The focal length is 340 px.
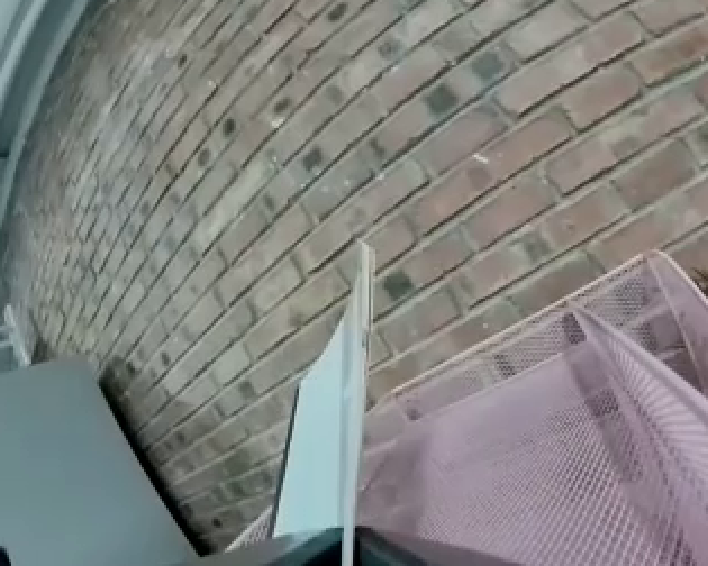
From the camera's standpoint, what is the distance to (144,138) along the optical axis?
0.683 meters

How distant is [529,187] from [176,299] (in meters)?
0.656

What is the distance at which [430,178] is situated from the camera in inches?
17.82

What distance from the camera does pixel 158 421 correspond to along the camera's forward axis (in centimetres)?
73.3

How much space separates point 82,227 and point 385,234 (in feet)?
2.855

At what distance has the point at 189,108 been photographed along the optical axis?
62.3 centimetres

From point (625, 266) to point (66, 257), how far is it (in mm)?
1309

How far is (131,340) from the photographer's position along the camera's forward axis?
74.8cm

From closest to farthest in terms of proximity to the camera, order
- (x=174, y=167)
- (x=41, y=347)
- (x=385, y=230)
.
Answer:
(x=385, y=230) < (x=174, y=167) < (x=41, y=347)

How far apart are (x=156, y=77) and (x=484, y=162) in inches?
27.91

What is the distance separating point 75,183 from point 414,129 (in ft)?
3.107

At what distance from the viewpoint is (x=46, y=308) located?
0.979m

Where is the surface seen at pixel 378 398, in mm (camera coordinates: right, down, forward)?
(38, 175, 492)

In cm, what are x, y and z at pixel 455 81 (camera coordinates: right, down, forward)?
(13.1, -27.3, 43.3)

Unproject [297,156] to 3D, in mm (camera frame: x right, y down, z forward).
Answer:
(-86, -200, 533)

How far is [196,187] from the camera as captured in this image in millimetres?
623

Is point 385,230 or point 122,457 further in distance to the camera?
point 122,457

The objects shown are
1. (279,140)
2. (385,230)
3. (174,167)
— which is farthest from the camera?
(174,167)

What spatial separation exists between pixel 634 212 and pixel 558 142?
124 millimetres

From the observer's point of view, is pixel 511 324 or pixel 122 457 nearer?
pixel 511 324

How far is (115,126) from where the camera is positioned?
0.732 metres

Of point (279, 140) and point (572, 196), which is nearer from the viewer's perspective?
point (572, 196)

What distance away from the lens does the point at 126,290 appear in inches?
29.11
